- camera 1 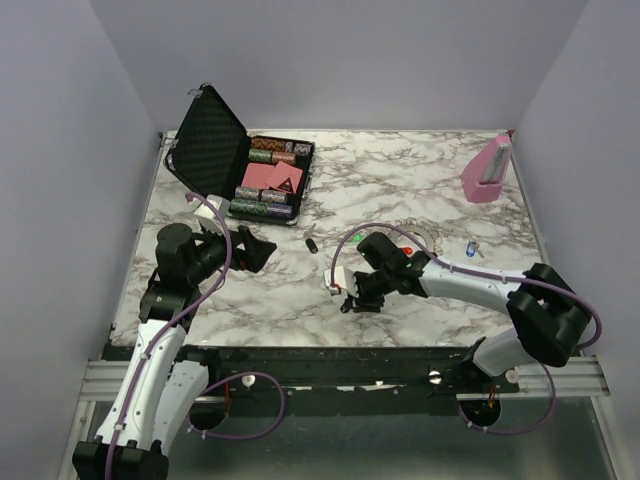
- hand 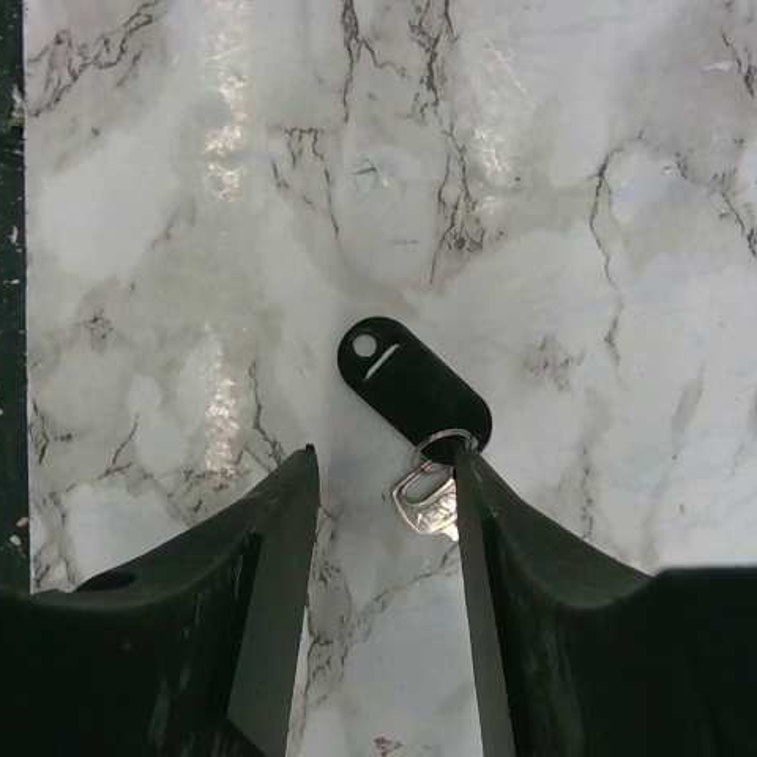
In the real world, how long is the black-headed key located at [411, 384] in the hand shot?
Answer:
It's 49 mm long.
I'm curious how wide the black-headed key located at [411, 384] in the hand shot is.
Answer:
Best guess: 22 mm.
